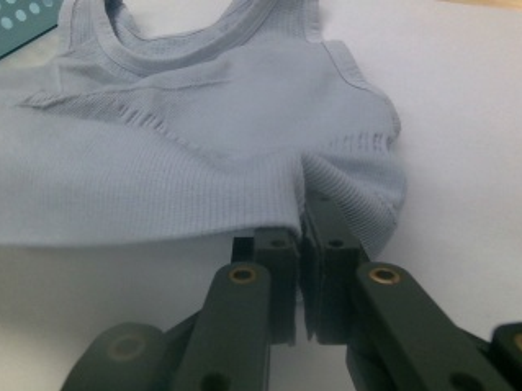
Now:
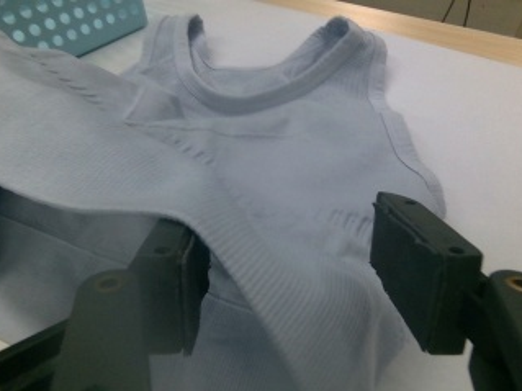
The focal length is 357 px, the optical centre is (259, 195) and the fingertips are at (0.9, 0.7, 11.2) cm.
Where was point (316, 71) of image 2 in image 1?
[249, 18]
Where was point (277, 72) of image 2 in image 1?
[213, 31]
